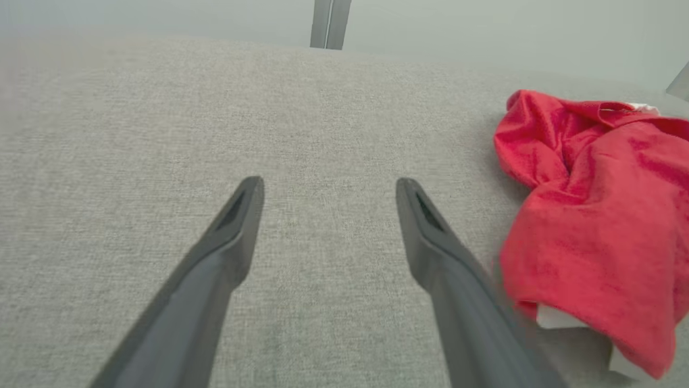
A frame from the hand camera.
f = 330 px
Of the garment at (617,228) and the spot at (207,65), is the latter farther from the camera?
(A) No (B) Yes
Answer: B
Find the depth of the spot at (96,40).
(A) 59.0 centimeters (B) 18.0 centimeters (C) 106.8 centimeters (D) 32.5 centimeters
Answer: D
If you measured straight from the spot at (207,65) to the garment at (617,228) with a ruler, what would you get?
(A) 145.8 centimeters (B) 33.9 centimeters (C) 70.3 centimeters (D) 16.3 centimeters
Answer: B
